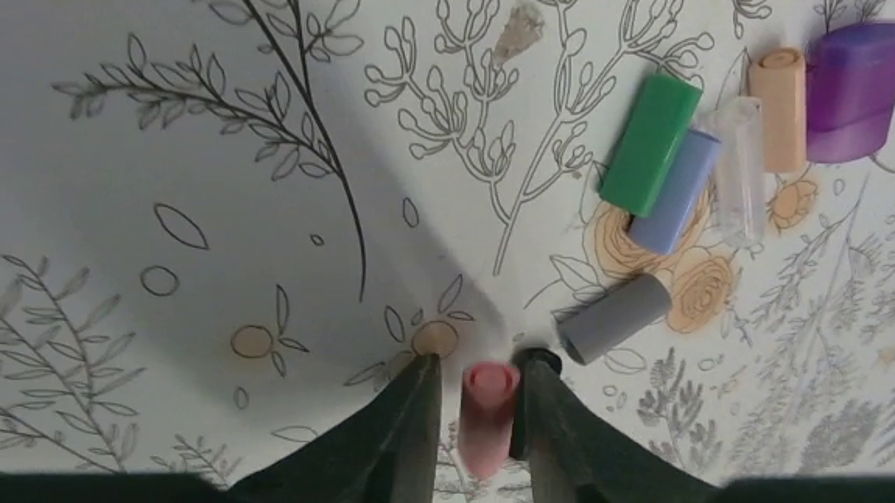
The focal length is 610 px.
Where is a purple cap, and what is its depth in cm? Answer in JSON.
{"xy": [859, 59], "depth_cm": 14.8}
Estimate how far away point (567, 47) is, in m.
0.123
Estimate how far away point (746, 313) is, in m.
0.205
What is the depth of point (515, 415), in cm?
16.4
